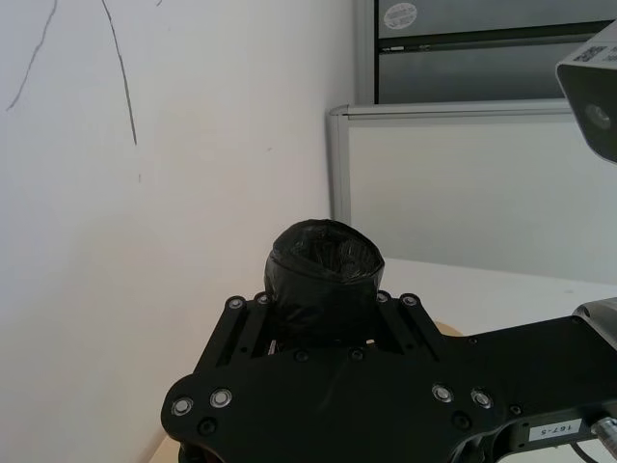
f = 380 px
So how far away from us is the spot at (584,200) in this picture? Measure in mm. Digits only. 699
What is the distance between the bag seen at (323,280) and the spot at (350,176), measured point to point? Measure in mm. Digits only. 685
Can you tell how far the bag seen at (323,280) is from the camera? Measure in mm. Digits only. 140
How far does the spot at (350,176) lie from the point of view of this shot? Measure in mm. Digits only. 806
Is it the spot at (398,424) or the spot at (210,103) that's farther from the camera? spot at (210,103)
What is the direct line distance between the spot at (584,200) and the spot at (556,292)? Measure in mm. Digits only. 200
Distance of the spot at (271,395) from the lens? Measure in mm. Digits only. 116
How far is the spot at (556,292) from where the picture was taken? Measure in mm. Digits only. 776
